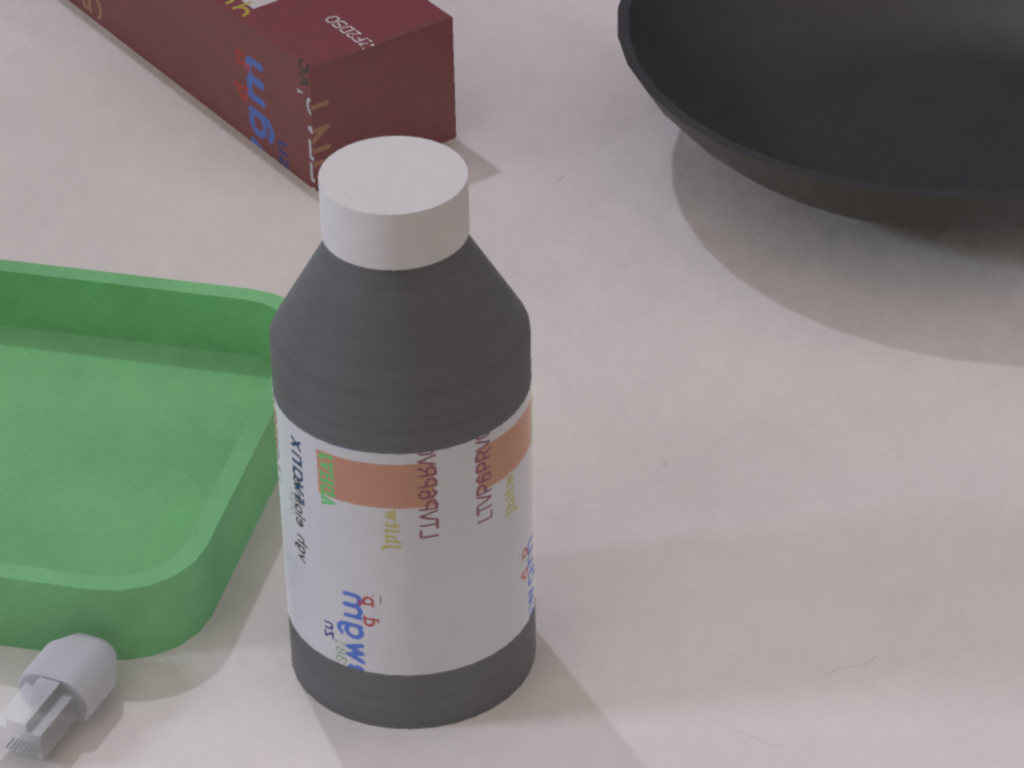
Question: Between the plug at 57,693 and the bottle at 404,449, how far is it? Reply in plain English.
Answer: Going straight from the bottle at 404,449 to the plug at 57,693 covers 99 mm.

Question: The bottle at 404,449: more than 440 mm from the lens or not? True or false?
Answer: true

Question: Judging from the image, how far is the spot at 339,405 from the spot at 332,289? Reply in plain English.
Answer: From the spot at 339,405 to the spot at 332,289 it is 23 mm.

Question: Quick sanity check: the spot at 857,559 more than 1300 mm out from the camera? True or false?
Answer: false

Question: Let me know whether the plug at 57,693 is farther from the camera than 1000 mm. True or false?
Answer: false

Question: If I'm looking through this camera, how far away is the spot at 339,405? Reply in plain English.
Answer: The spot at 339,405 has a depth from the camera of 698 mm.

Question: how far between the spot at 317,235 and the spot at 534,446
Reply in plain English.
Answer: The direct distance between the spot at 317,235 and the spot at 534,446 works out to 110 mm.

